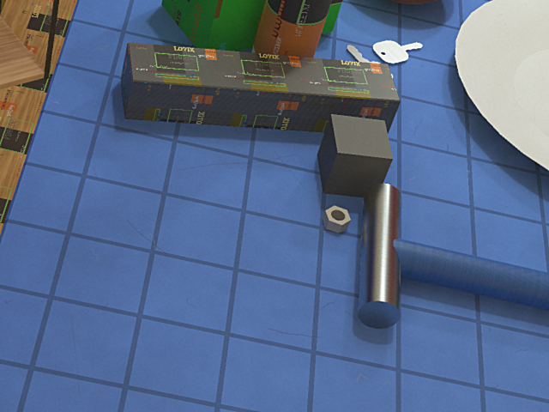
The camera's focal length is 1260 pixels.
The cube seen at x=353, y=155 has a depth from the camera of 86.7 centimeters.
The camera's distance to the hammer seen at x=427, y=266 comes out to 83.3 centimeters.
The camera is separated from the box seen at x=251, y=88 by 89.6 centimeters.
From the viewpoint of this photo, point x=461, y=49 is 101.9 centimeters away.
